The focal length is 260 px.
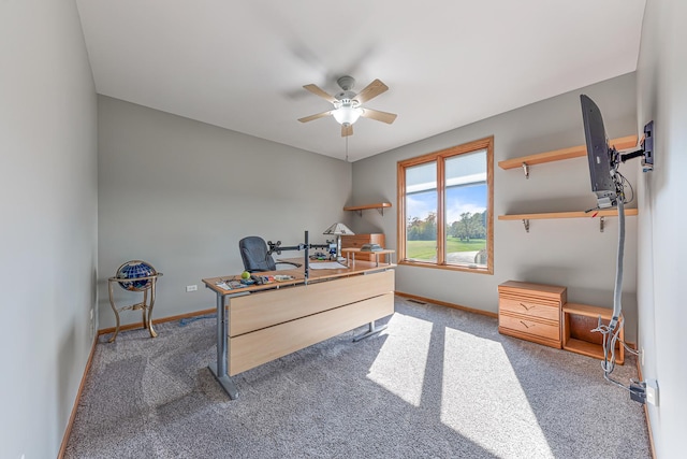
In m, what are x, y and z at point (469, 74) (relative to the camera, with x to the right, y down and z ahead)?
(1.31, -1.61, 2.71)

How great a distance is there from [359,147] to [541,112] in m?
2.81

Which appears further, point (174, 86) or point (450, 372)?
point (174, 86)

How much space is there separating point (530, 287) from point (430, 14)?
118 inches

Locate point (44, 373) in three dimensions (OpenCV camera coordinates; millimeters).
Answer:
(-1475, 709, 1287)

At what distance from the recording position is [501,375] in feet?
7.53

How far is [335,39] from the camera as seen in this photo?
2225 mm

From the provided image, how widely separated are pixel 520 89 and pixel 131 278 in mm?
4933

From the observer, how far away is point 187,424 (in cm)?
174

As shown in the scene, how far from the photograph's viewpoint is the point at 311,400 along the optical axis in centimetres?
198

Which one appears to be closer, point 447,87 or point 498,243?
point 447,87

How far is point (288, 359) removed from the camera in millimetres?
2592

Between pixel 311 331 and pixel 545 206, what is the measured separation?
3191mm

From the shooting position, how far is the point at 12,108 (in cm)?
96

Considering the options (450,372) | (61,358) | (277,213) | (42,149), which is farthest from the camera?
(277,213)

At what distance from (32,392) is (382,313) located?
281cm

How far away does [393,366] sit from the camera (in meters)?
2.46

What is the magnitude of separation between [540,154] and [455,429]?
9.72 ft

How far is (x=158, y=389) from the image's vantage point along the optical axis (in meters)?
2.10

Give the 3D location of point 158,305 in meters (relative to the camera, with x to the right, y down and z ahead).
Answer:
(-2.51, 1.03, 3.54)

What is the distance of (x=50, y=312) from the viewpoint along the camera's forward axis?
141cm

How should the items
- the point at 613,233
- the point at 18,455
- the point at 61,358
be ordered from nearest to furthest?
the point at 18,455 < the point at 61,358 < the point at 613,233
